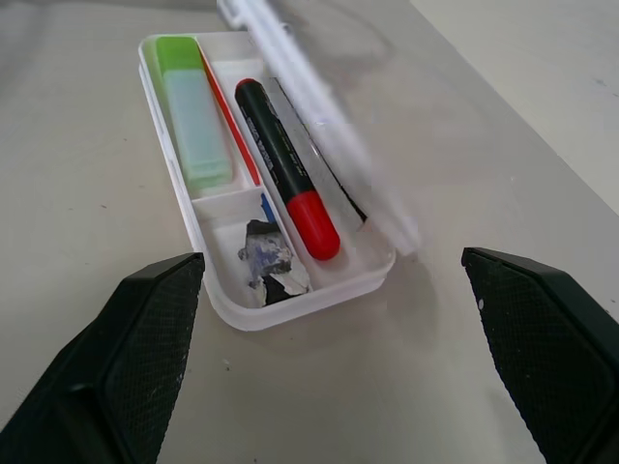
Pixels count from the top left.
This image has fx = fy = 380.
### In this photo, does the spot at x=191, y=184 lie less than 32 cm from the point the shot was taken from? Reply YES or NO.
YES.

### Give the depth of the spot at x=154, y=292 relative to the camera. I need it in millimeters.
Approximately 72 mm.

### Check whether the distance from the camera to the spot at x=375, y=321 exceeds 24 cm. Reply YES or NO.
NO.

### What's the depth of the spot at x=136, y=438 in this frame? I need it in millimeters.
Approximately 63 mm.

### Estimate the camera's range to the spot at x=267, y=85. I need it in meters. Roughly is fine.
Approximately 0.27 m.

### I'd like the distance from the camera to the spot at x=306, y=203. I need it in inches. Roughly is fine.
Approximately 8 in.

